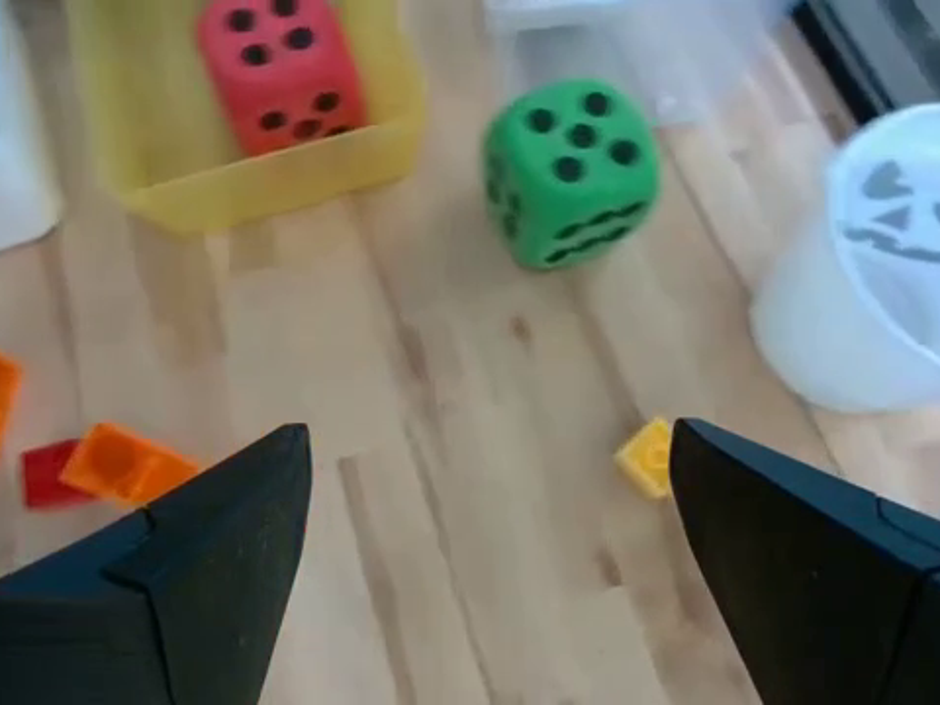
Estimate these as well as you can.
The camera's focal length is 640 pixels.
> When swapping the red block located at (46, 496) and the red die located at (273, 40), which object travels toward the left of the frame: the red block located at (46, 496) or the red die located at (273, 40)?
The red die
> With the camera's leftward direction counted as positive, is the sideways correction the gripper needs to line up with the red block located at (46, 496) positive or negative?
Positive
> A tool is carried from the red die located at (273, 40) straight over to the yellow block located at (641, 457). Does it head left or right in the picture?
Right
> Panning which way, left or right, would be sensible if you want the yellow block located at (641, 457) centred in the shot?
Right
